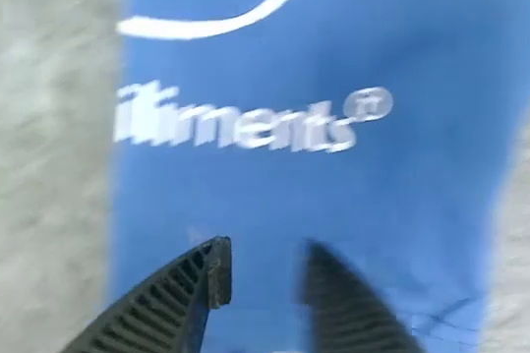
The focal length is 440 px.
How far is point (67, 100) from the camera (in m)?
0.171
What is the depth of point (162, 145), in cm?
18.0
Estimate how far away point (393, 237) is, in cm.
18.3
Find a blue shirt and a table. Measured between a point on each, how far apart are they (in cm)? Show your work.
Blue shirt: pixel (333, 189), depth ≈ 18.7 cm
Table: pixel (20, 139), depth ≈ 17.2 cm
Gap in the image plane ≈ 12.5 cm
Depth gap = 18.7 - 17.2 = 1.5 cm
Straight-line distance = sqrt(gap in the image plane^2 + depth gap^2) = sqrt(12.5^2 + 1.5^2) = 12.6 cm
